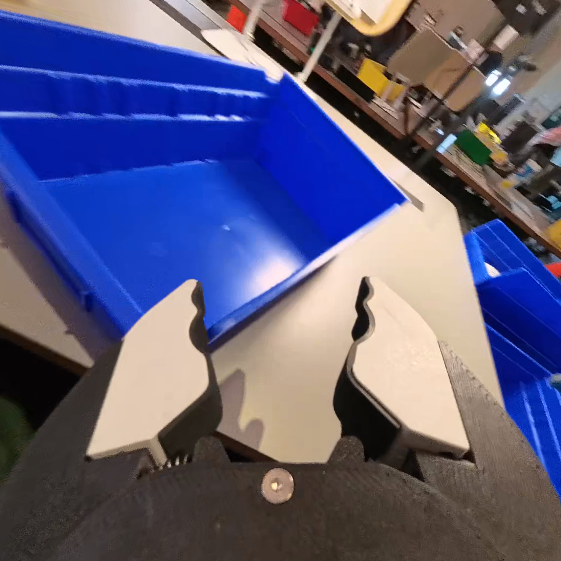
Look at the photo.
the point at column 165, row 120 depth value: 26.7 centimeters
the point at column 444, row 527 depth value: 4.2 centimeters
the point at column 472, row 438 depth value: 5.8 centimeters
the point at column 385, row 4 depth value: 52.0 centimeters
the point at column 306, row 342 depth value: 26.1 centimeters
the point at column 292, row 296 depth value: 28.5 centimeters
